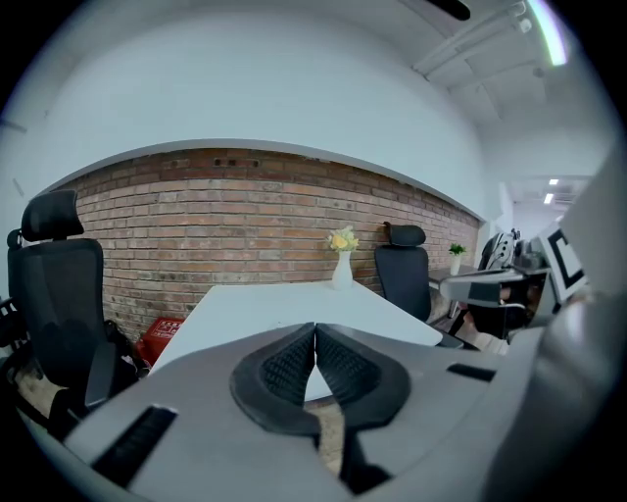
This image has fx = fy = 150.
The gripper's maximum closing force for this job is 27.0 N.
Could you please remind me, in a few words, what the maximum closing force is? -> 27.0 N
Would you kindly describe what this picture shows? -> A wide-angle view from behind a gripper shows a white table with a vase of flowers, dark office chairs on either side, and a brick wall behind it.
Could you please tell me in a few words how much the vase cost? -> The photo can't show that.
Need depth of the brick wall seen at (244, 225) from the camera. A rough figure will do. -> 70 cm.
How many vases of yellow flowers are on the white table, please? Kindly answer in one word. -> One
